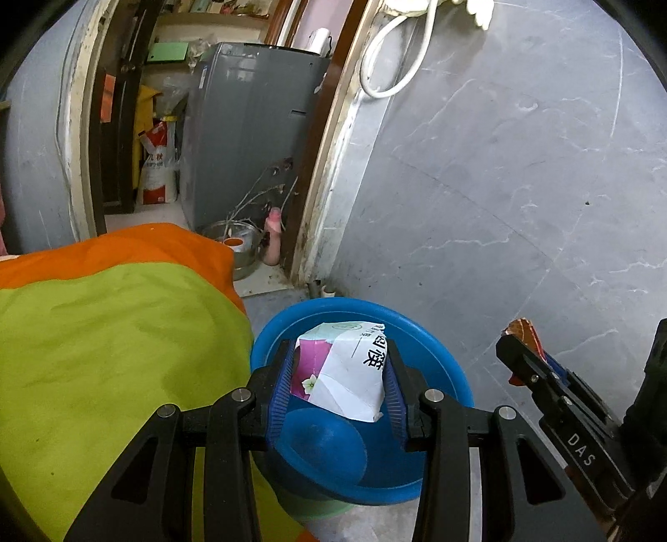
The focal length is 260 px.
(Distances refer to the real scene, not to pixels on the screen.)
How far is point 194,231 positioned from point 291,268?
17.96 inches

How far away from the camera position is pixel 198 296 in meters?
0.170

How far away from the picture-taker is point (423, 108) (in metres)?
0.538

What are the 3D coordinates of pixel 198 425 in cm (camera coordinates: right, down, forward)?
(-4.5, 4.7, 6.5)

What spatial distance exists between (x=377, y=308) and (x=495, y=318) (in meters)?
0.328

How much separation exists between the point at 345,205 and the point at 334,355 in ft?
2.569

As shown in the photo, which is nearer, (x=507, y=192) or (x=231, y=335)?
(x=231, y=335)

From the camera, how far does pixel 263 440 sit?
0.063m

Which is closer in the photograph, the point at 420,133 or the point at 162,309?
the point at 162,309

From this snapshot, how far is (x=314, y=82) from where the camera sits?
31.76 inches

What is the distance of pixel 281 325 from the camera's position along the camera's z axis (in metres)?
0.290

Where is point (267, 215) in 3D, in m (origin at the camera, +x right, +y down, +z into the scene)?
(-0.281, -0.272, 1.016)

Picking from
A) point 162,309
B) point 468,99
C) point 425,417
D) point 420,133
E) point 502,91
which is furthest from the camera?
point 420,133

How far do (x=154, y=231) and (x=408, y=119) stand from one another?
2.206ft

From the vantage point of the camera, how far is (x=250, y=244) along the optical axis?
35.89 inches

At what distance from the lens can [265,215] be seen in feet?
3.334

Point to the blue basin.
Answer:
(362, 437)

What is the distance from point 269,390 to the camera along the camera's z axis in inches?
3.20
